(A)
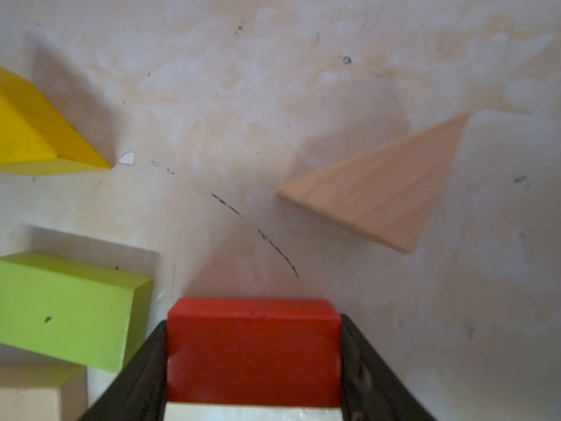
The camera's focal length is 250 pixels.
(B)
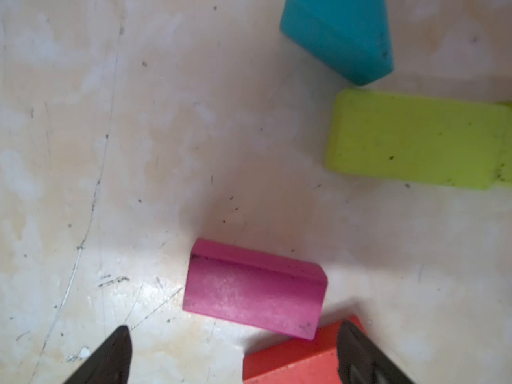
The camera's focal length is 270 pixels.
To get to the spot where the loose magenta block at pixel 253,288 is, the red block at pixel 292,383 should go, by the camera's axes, 2 centimeters left, 4 centimeters up and 1 centimeter back.
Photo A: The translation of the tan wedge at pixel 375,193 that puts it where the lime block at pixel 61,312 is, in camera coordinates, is 11 centimeters left, 4 centimeters down and 2 centimeters forward.
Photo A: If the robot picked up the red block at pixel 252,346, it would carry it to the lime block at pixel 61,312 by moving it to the left in the frame.
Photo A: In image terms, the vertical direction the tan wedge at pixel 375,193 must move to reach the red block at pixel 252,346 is down.
